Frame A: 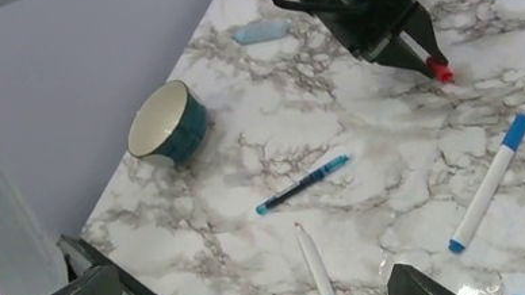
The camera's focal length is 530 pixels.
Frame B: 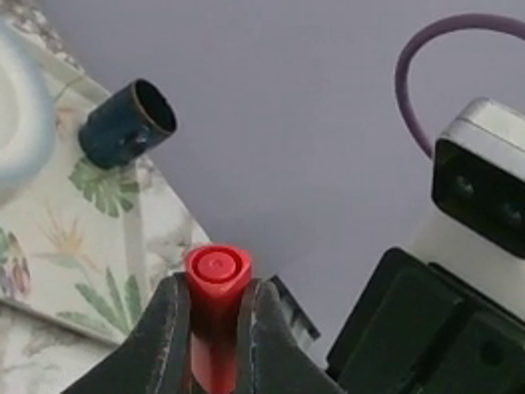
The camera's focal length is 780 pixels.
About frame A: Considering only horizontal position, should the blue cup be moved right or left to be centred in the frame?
right
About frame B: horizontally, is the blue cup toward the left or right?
left
